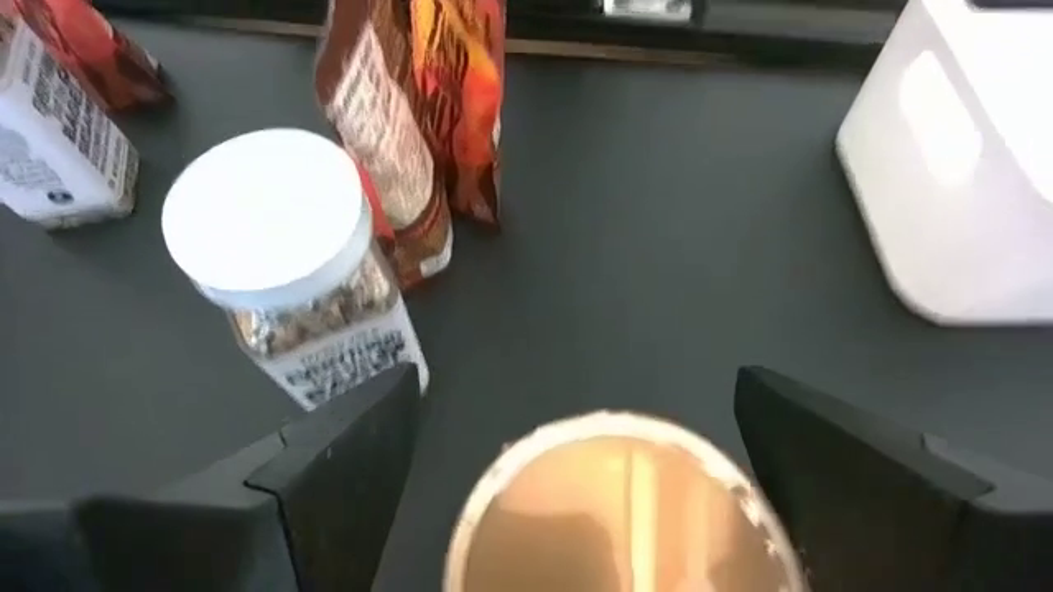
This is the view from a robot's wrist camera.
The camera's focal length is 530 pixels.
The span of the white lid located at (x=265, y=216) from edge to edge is 4.4cm.
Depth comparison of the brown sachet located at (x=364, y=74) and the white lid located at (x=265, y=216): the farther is the brown sachet.
